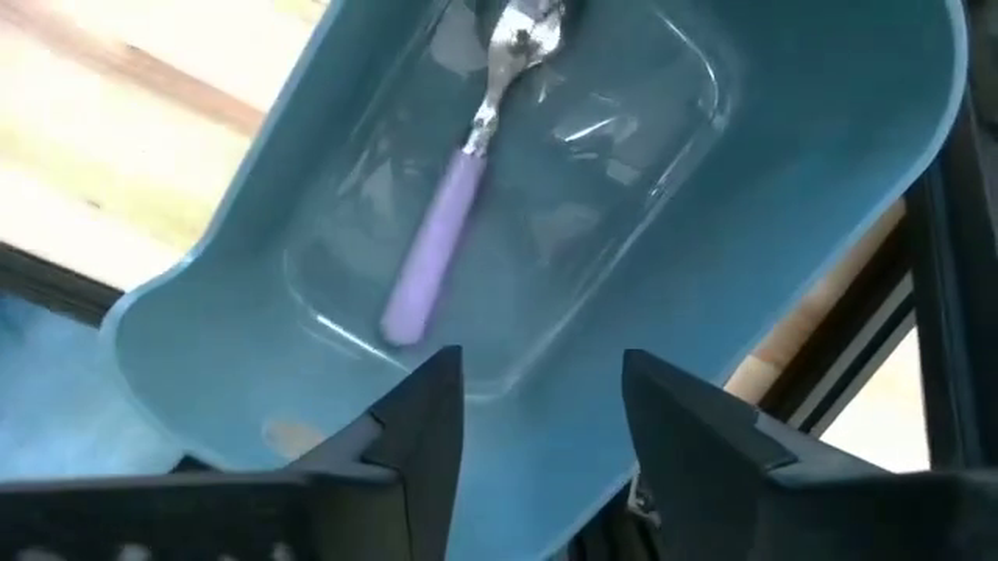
Prompt: left or right of the gripper, the purple-handled spoon located at (452,218)? Use a full sentence.
Response: Horizontally, the purple-handled spoon located at (452,218) is offset from the gripper to the left.

Prompt: how far to strafe and how far to raise or lower to aim at the teal bin located at (811,203)
Use a full sentence.
Response: You point straight at the teal bin located at (811,203) after moving 7.6 centimetres right and 2.6 centimetres up.

Prompt: Going 2 centimetres along the direction the fingers point: short of the teal bin located at (811,203) still?
Response: yes

